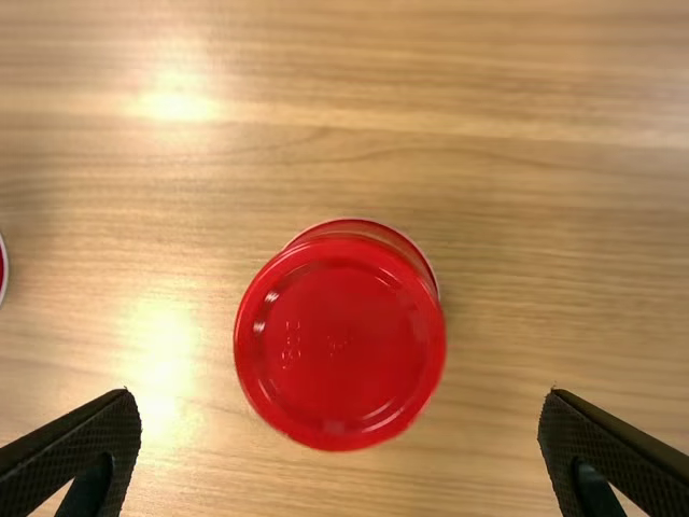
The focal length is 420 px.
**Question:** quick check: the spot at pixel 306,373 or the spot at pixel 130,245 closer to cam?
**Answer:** spot at pixel 306,373

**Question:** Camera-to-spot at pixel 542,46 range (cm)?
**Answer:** 22.8

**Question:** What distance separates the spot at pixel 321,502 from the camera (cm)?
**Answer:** 23.5

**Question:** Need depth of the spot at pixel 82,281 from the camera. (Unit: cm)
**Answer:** 24.3

